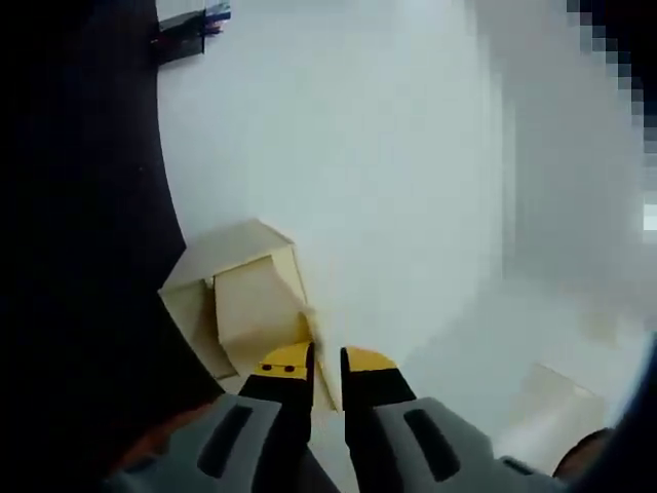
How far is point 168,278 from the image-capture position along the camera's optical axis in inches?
7.32

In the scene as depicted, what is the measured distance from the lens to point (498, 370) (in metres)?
0.568

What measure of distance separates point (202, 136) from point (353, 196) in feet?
1.112

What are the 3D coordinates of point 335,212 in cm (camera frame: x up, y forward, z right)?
(7.4, 46.3, 0.6)

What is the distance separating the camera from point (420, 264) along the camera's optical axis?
646 mm

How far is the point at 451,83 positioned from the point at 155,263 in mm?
889

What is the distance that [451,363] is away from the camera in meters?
0.695

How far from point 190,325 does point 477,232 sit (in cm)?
98.4

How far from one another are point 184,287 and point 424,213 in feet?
1.979

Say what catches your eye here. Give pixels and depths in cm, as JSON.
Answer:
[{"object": "cream organizer", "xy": [241, 298], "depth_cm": 13.9}]

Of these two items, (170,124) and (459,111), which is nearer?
(170,124)

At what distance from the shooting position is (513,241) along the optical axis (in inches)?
34.22

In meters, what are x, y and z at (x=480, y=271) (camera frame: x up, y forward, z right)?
(-0.123, 0.880, 0.725)

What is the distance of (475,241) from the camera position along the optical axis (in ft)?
2.593

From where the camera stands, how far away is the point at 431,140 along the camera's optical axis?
20.80 inches

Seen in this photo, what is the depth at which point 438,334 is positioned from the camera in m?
0.851

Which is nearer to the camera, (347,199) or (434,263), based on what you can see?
(347,199)

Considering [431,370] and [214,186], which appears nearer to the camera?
[214,186]
